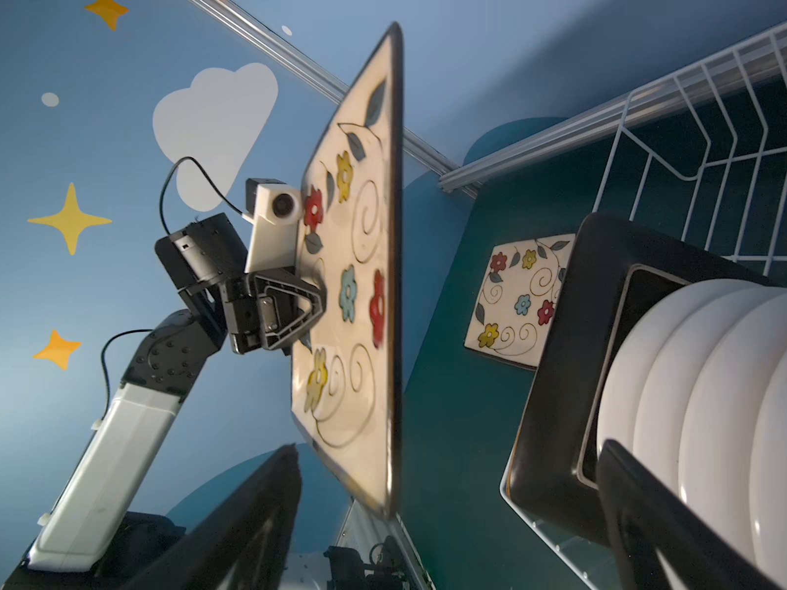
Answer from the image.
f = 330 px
### Is a leftward sweep from the image centre the one that risks meeting the black-backed square plate at (x=569, y=358)?
No.

### Hit the black-backed square plate at (x=569, y=358) from its left side, as seen in the image: would it move toward the picture's middle?
No.

